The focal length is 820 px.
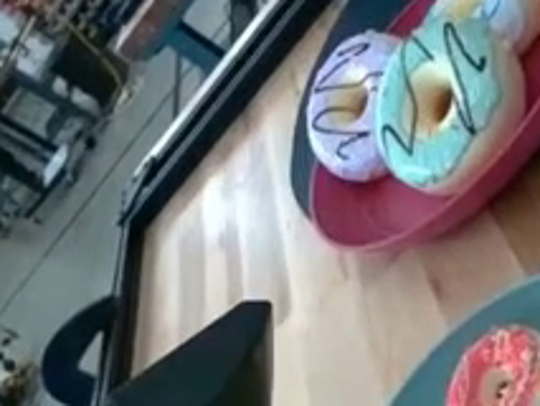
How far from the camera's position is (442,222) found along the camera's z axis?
1.222 ft

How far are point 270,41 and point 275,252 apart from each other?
0.973 ft

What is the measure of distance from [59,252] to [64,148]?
62.9 centimetres

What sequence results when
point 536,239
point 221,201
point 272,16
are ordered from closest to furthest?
point 536,239 → point 221,201 → point 272,16

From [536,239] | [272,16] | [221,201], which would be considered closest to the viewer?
[536,239]

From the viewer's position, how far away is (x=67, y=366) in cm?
73.7

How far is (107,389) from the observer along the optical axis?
2.137 feet

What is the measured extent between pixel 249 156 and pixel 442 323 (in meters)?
0.37

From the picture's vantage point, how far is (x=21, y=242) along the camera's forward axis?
5.05 m

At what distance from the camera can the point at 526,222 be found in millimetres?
350

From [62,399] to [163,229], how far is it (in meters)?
0.18

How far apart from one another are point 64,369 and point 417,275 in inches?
17.14

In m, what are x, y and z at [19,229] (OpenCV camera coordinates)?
(-1.481, 0.160, 5.068)

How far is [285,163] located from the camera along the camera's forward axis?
632 mm

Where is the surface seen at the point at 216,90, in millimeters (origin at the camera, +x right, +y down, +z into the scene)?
(-52, -116, 858)

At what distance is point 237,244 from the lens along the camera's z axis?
62.3cm

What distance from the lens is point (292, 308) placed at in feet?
1.62

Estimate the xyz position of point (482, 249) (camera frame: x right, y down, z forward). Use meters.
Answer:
(0.097, 0.021, 0.367)

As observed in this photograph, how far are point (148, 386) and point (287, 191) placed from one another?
0.52 m

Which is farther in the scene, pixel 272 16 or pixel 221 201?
pixel 272 16

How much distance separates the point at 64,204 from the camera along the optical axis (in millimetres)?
5139
